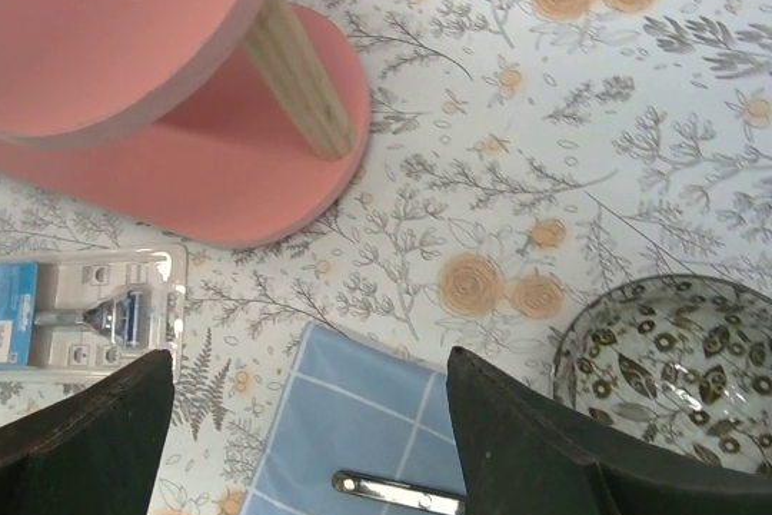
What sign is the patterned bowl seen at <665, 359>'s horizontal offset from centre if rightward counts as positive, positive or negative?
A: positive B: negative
A
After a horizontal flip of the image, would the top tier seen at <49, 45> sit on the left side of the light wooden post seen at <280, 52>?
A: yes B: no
B
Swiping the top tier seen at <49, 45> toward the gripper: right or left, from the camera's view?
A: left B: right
B
